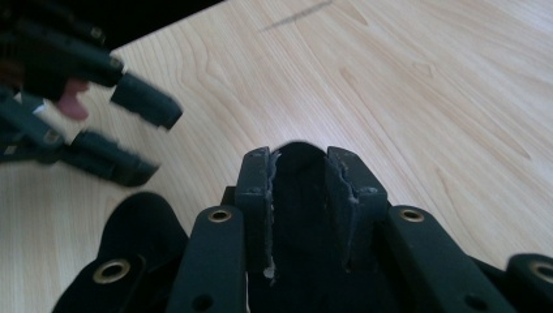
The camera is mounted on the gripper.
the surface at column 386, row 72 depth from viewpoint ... 24.7 cm
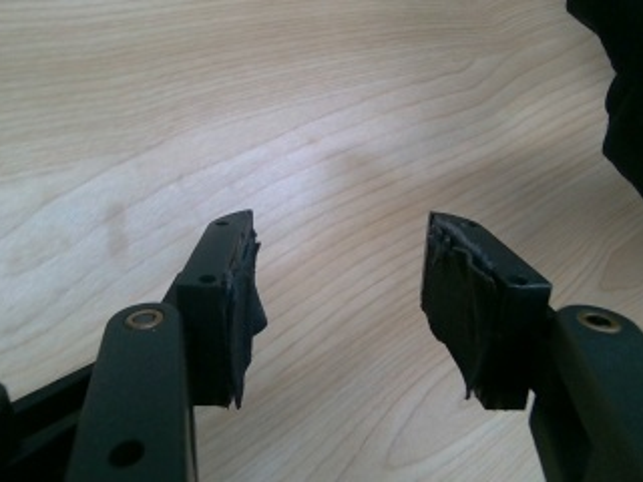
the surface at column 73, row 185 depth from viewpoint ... 12.7 cm
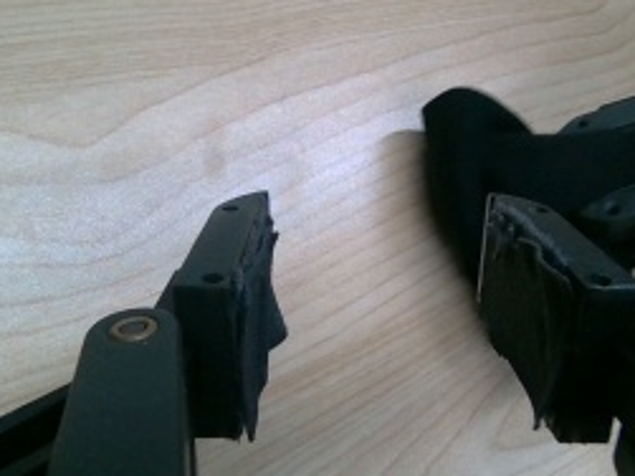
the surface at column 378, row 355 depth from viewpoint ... 15.5 cm
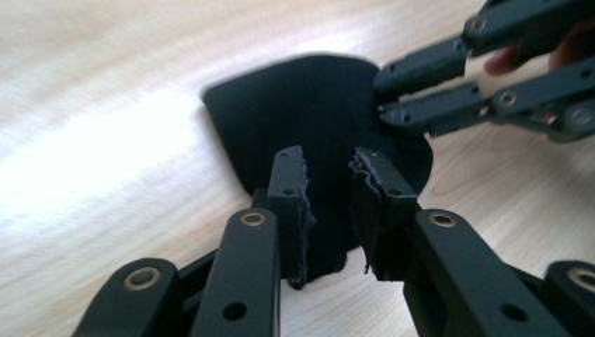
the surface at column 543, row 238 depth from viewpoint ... 19.0 cm
